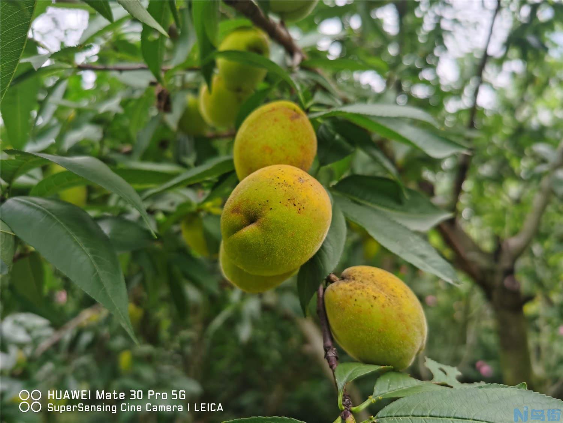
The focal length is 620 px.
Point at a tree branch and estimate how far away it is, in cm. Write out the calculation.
Location: (329, 343)
Edge pixels: (320, 284), (345, 418)
Size in pixels = sqrt((345 - 320)^2 + (418 - 284)^2) = 136 px
Real size: about 6.5 cm
Depth = focal length * real size / size in pixels = 620 * 6.5 / 136 = 29.6 cm
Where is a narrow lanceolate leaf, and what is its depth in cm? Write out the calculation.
Location: (95, 177)
Edge pixels: (8, 150), (149, 221)
Size in pixels = sqrt((149 - 8)^2 + (221 - 150)^2) = 158 px
Real size: about 7.6 cm
Depth = focal length * real size / size in pixels = 620 * 7.6 / 158 = 29.8 cm
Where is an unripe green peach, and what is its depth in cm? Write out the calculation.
Location: (274, 220)
Edge pixels: (233, 260), (316, 180)
Size in pixels = sqrt((316 - 233)^2 + (260 - 180)^2) = 115 px
Real size: about 5.3 cm
Depth = focal length * real size / size in pixels = 620 * 5.3 / 115 = 28.6 cm
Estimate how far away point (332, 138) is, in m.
0.369
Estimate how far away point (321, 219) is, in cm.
28.6
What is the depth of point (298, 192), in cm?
28.3
